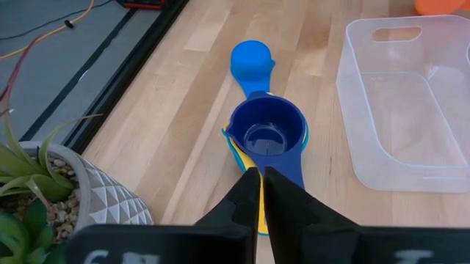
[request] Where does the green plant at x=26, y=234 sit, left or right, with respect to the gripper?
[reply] Left.
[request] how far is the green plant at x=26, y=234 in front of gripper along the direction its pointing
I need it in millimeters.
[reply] Roughly 9 millimeters.
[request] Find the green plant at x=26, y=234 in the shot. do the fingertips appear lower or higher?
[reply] Higher.
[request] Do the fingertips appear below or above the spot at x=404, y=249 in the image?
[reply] Above.
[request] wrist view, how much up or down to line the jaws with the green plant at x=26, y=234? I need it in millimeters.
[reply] Down: 43 millimeters.
